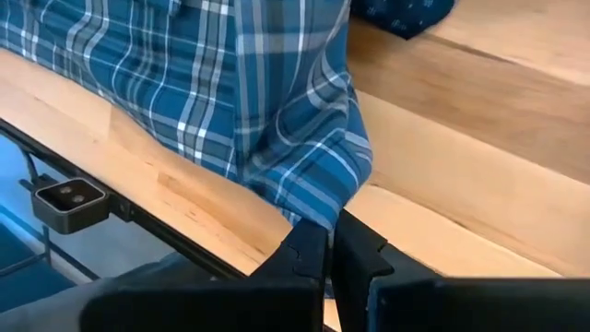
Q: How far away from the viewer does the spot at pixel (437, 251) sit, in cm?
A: 20 centimetres
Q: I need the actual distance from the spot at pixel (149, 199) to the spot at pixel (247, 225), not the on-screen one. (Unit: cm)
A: 11 centimetres
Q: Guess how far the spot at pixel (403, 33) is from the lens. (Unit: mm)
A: 171 millimetres
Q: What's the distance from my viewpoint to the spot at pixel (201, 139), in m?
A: 0.23 metres
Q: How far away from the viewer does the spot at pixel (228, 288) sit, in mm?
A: 34 millimetres
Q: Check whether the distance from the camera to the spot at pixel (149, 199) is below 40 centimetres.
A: yes
